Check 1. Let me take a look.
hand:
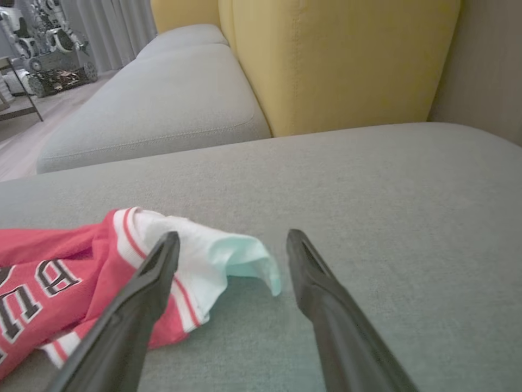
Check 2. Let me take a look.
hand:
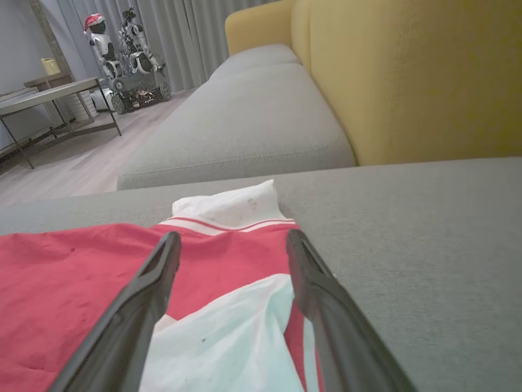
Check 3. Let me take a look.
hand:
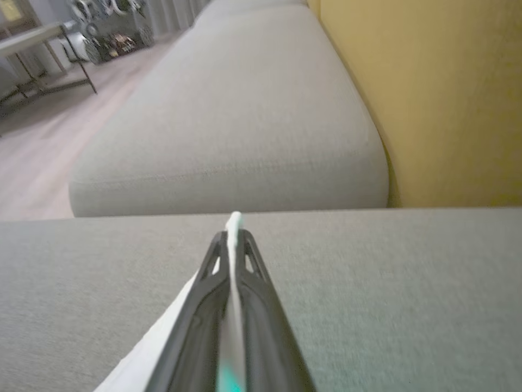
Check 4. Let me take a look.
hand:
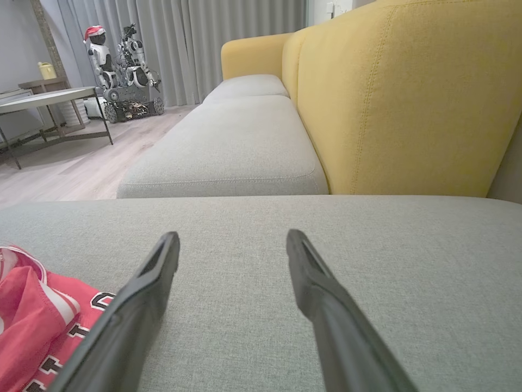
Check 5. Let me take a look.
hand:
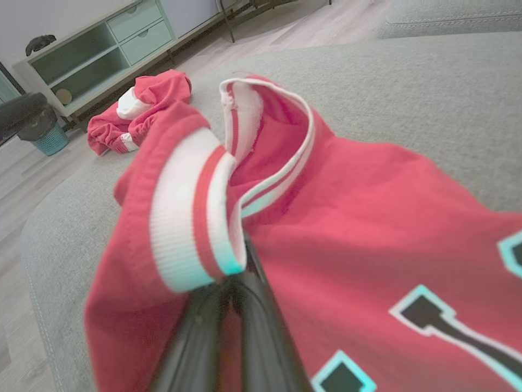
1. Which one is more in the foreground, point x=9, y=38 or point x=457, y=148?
Point x=457, y=148
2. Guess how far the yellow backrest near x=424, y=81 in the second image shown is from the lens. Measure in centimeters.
44.1 cm
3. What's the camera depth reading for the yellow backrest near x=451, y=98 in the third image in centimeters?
31.9 cm
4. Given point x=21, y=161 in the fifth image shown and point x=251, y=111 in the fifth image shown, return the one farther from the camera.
Point x=21, y=161 in the fifth image shown
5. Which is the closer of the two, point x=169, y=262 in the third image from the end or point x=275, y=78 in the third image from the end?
Point x=169, y=262 in the third image from the end
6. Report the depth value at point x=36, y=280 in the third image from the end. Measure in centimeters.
23.1 cm
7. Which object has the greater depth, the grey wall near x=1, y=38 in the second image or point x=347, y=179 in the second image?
The grey wall near x=1, y=38 in the second image
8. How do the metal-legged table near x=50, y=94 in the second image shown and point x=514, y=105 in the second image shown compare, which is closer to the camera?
Point x=514, y=105 in the second image shown
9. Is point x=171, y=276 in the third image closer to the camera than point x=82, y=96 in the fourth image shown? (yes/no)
Yes
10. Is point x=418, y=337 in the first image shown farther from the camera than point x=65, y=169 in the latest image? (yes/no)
No
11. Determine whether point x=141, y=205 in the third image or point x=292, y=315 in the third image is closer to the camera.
Point x=292, y=315 in the third image
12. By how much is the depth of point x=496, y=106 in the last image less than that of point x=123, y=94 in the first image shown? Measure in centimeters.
59.8 cm
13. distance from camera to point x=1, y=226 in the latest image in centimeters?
111.6 cm
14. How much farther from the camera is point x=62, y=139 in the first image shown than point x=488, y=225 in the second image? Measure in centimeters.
33.4 cm
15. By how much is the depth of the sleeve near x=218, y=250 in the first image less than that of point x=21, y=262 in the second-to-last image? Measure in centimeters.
8.5 cm
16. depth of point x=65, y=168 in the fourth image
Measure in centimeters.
179.4 cm
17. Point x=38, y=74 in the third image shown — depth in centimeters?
230.7 cm
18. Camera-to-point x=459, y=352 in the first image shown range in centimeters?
16.7 cm
